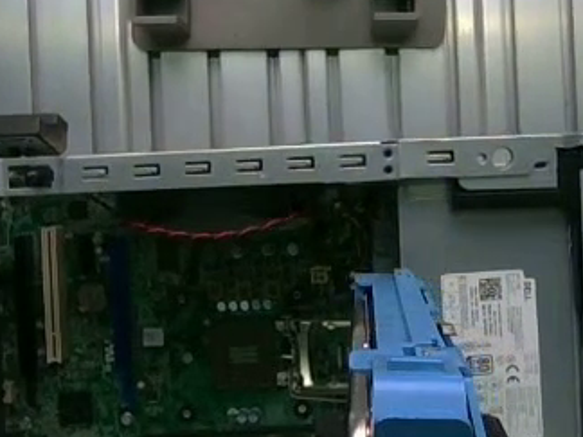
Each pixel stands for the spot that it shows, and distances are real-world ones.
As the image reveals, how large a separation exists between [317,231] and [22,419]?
0.226 m

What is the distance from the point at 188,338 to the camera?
1.549 ft

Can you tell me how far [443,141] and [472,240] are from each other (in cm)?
4.8

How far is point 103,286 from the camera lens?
1.546 ft

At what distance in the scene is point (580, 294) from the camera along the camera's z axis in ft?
1.007

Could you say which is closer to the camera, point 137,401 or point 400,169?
point 400,169

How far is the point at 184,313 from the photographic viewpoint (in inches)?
18.54

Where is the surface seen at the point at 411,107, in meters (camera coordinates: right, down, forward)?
(0.080, -0.074, 0.465)

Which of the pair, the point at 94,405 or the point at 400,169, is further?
the point at 94,405

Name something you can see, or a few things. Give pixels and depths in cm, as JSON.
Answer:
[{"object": "motherboard", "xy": [144, 358], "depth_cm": 47.5}, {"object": "disk", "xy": [412, 412], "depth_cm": 12.2}]

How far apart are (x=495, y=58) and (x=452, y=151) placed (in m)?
0.191

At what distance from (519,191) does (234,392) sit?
248 millimetres

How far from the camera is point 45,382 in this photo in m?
0.481

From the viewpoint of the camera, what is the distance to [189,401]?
0.476 m

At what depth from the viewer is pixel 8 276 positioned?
47.9 cm

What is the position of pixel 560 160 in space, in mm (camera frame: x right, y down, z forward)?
(116, -25, 298)

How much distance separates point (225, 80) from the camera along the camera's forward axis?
473 mm

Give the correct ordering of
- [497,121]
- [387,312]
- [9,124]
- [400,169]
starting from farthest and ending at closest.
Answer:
[497,121] > [9,124] > [400,169] > [387,312]
